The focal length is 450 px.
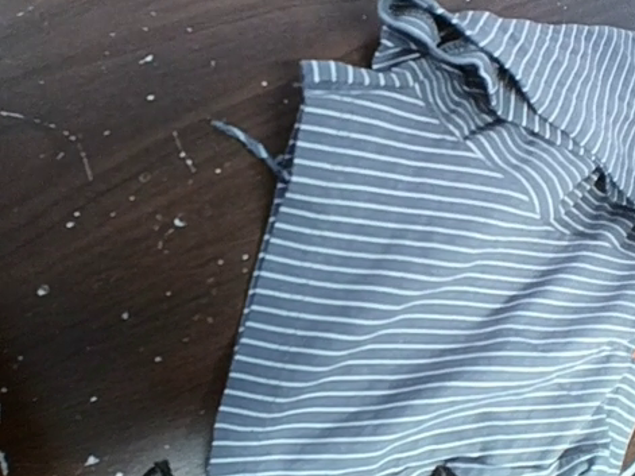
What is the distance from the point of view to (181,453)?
0.499 ft

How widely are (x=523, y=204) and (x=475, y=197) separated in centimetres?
2.1

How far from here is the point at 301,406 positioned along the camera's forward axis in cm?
16.3

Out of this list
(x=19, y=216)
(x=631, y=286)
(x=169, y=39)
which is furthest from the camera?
(x=631, y=286)

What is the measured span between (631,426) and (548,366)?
0.080 metres

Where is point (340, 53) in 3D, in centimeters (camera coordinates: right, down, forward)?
(1.0, -8.0, 18.6)

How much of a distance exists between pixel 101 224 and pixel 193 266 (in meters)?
0.039

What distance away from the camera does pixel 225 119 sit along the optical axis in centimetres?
17.1

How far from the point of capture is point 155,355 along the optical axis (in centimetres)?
15.5

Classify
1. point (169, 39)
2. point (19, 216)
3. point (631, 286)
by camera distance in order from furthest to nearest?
point (631, 286) > point (169, 39) > point (19, 216)

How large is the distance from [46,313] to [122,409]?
4.6 cm

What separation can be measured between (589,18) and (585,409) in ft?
0.743

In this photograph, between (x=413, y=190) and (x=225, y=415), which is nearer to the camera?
(x=225, y=415)

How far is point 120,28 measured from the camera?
16.7cm

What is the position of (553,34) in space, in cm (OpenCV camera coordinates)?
(11.9, -10.3, 19.3)

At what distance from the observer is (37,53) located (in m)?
0.158

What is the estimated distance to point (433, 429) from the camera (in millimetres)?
174

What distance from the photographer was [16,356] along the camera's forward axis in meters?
0.143

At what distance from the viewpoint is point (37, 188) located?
0.500 feet

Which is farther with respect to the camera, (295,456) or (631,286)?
(631,286)

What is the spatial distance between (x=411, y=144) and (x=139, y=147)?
107mm

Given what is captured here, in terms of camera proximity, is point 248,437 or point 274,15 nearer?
point 248,437

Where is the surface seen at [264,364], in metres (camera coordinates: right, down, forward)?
(-0.019, 0.047, 0.162)
